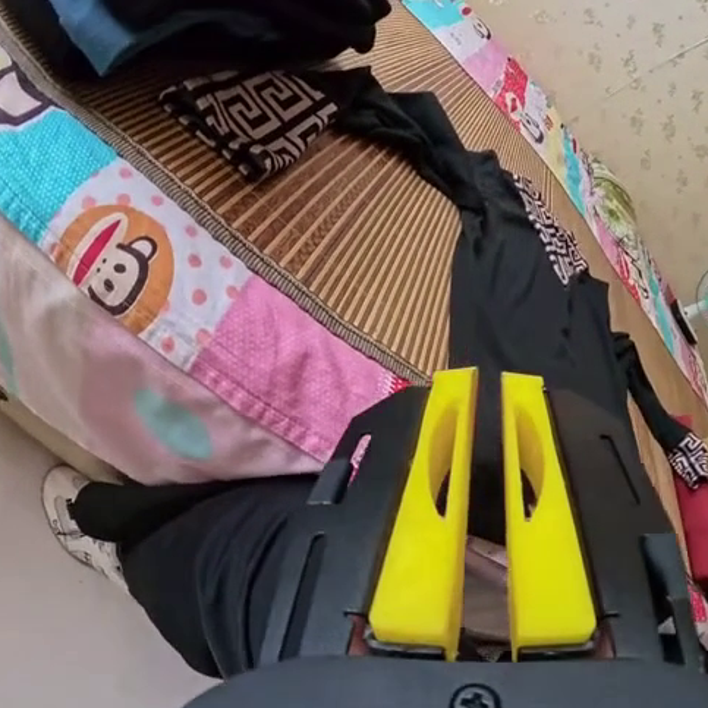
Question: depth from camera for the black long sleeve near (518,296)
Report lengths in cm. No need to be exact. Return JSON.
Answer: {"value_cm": 48}

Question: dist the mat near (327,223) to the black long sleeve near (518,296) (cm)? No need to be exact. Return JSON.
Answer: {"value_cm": 26}

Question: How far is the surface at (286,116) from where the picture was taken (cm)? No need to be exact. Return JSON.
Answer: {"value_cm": 35}

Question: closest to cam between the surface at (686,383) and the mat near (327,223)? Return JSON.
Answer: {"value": "mat near (327,223)"}

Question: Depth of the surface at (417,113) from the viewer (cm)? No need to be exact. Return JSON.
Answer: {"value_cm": 48}

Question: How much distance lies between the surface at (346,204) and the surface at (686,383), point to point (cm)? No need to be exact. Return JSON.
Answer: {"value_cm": 137}

